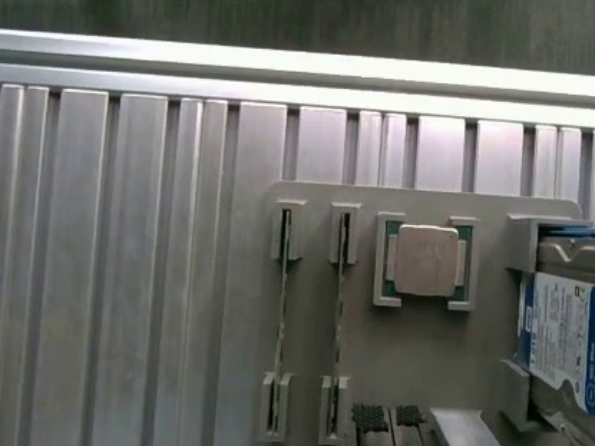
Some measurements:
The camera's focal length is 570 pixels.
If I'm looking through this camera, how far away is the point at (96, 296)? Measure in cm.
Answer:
38.9 cm or so.
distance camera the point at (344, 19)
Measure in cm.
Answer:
Somewhere near 122.2 cm.
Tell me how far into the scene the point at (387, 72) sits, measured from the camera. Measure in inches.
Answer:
I'd estimate 14.7 in.
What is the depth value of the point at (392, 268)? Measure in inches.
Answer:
Roughly 13.9 in.
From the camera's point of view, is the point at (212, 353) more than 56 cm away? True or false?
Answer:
False
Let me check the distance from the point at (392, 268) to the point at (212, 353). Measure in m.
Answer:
That's roughly 0.131 m.
